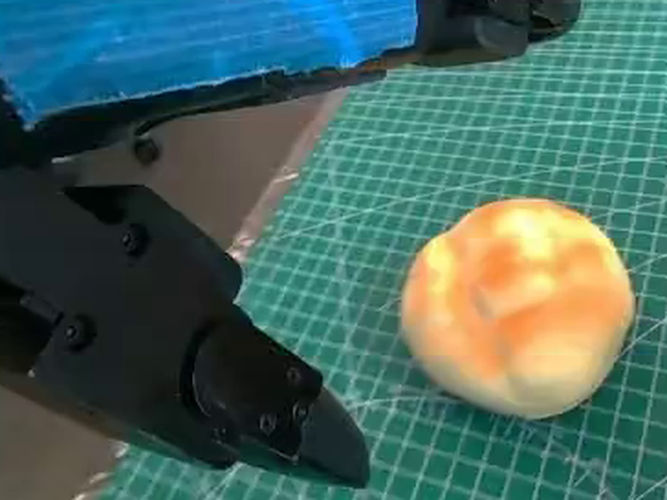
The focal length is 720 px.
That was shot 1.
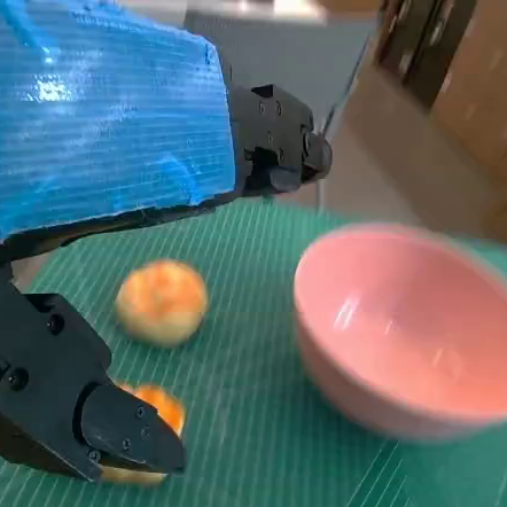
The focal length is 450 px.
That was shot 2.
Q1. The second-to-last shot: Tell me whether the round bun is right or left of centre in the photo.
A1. right

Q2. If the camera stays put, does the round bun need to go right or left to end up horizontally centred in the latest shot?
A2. right

